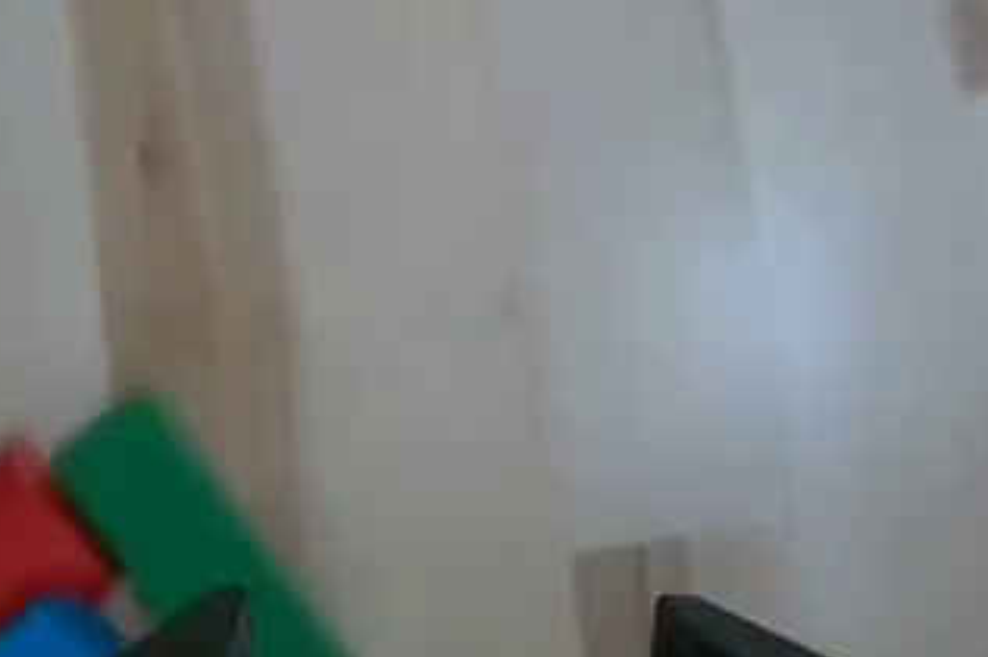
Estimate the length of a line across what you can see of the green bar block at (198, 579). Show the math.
Real span: about 2.5 cm
Edge pixels: (155, 611), (259, 536)
Apparent span = sqrt((259 - 155)^2 + (611 - 536)^2) = 128 px
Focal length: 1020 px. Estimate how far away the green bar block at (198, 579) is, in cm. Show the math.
Depth = focal length * real span / apparent span = 1020 * 2.5 / 128 = 19.9 cm
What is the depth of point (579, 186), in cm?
20.5
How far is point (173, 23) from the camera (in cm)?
21.6
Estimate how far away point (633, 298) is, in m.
0.203
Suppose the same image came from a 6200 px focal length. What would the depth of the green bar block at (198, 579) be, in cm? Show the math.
Depth = focal length * real span / apparent span = 6200 * 2.5 / 128 = 121.1 cm
